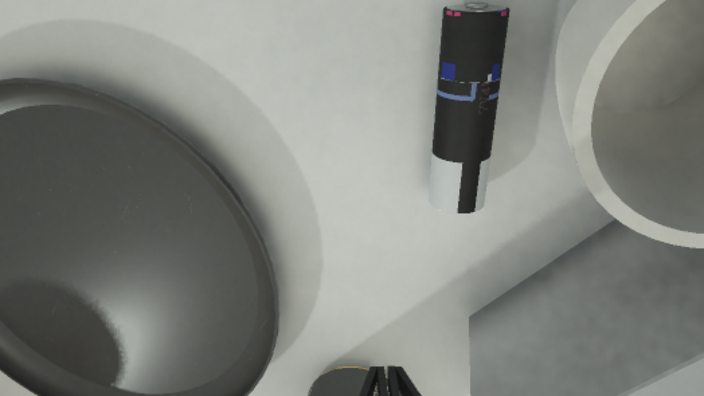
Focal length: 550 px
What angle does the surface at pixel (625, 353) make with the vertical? 0 degrees.
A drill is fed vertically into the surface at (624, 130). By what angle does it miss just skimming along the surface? 8 degrees.
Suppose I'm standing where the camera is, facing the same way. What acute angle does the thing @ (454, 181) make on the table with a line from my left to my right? 90 degrees.
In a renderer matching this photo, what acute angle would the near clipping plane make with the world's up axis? 63 degrees.
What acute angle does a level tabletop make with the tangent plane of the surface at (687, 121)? 82 degrees.
